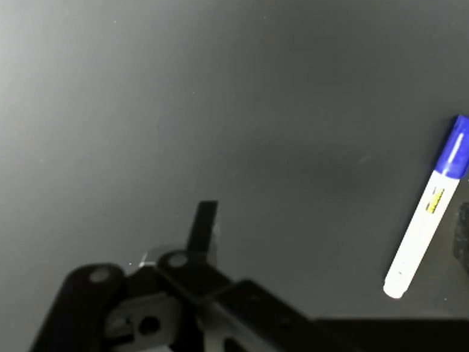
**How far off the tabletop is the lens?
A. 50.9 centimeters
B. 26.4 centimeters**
B.

